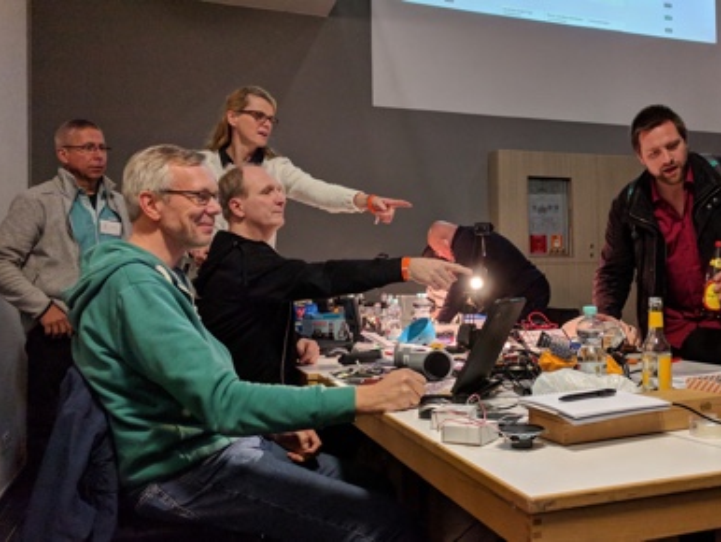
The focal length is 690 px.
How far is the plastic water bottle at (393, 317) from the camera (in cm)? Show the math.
Edges: (391, 294), (391, 339)
Real size ≈ 21.5 cm
Size in pixels = 339 − 294 = 45 px
Distance = focal length × real size / size in pixels = 690 × 21.5 / 45 = 329.7 cm
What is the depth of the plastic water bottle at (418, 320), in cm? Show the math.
Edges: (424, 293), (404, 343)
Real size ≈ 19.2 cm
Size in pixels = √((424 − 404)² + (343 − 293)²) = 54 px
Distance = focal length × real size / size in pixels = 690 × 19.2 / 54 = 245.3 cm
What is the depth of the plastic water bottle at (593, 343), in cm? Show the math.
Edges: (589, 305), (593, 373)
Real size ≈ 20.5 cm
Size in pixels = √((593 − 589)² + (373 − 305)²) = 68 px
Distance = focal length × real size / size in pixels = 690 × 20.5 / 68 = 208.0 cm
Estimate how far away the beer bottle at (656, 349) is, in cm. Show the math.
Edges: (656, 296), (656, 390)
Real size ≈ 22.1 cm
Size in pixels = 390 − 296 = 94 px
Distance = focal length × real size / size in pixels = 690 × 22.1 / 94 = 162.2 cm
